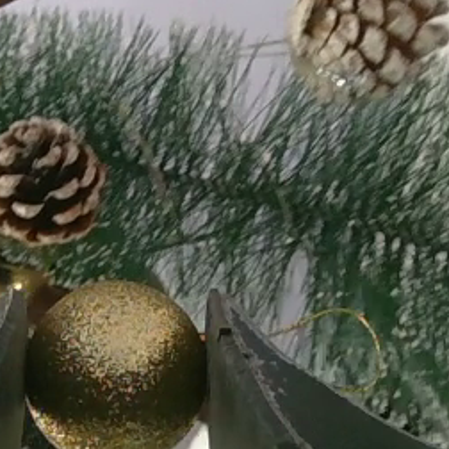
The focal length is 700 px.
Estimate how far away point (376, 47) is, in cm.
19.6
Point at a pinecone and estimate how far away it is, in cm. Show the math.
Location: (43, 175)
Edge pixels: (43, 118), (43, 244)
Apparent size = 244 - 118 = 126 px
Physical size ~ 3.9 cm
Depth = focal length * physical size / apparent size = 700 * 3.9 / 126 = 21.7 cm
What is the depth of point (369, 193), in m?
0.228
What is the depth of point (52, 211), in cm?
21.4
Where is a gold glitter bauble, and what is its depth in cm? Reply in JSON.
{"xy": [114, 359], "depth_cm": 12.4}
